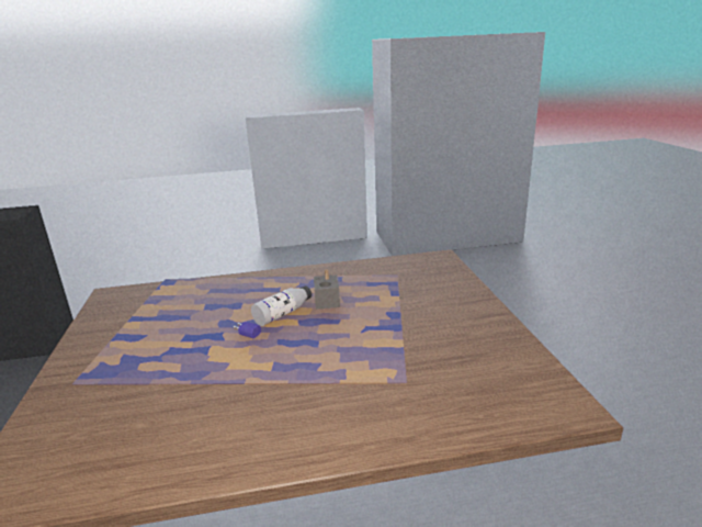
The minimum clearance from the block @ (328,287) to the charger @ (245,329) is 13.5 cm.
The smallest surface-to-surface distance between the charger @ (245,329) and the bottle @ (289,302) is 1.6 cm.
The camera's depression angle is 24°.
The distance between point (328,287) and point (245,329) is 19.7 cm.
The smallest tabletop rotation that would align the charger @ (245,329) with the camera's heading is 61°.
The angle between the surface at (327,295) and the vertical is 0°.
